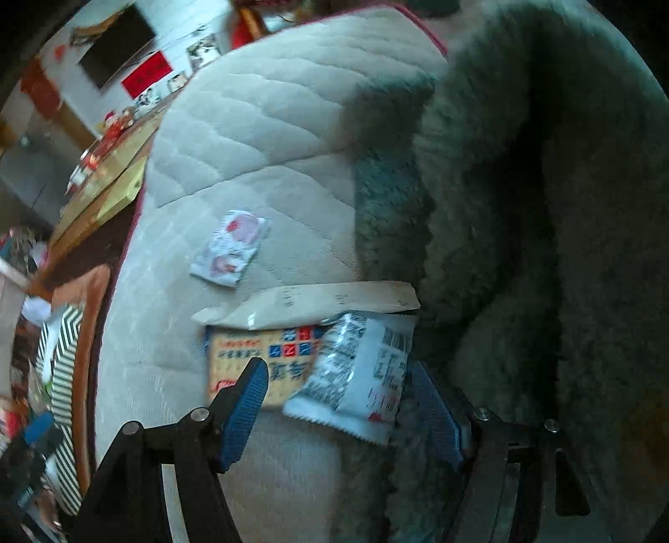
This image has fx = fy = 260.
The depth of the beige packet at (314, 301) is 166 mm.
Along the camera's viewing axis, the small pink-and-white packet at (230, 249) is 214 mm out.
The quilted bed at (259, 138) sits 261 mm from the camera.
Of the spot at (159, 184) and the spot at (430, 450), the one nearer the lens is the spot at (430, 450).
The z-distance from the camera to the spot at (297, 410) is 124 mm.
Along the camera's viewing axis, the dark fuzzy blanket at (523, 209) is 105 mm out.
